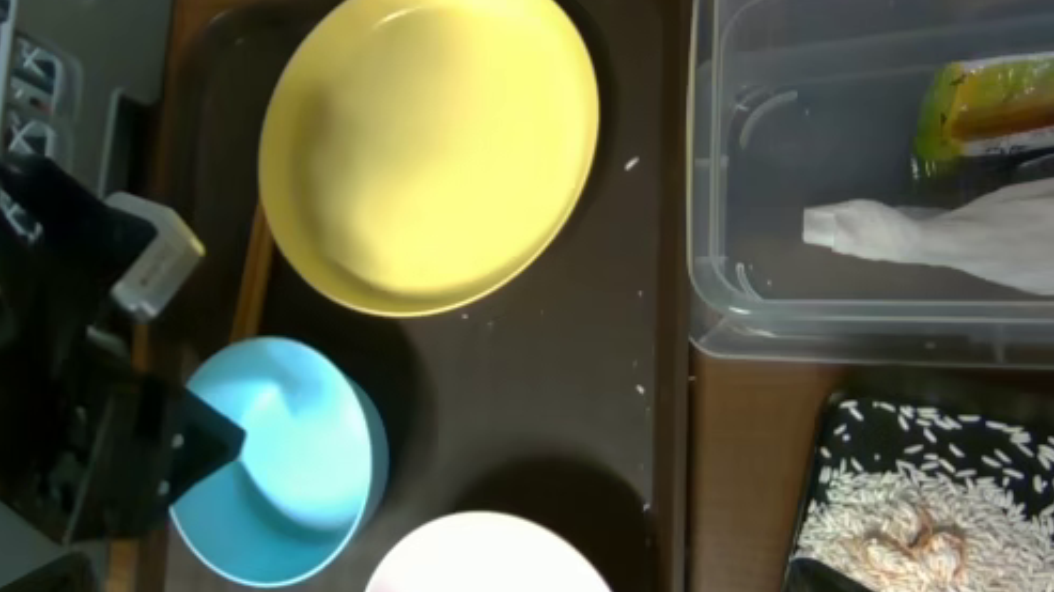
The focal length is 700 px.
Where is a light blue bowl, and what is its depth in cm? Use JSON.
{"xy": [270, 518], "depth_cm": 37.8}
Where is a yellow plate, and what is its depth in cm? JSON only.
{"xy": [430, 129], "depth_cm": 36.6}
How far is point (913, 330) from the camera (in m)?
0.279
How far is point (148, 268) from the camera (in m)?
0.265
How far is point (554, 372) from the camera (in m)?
0.334
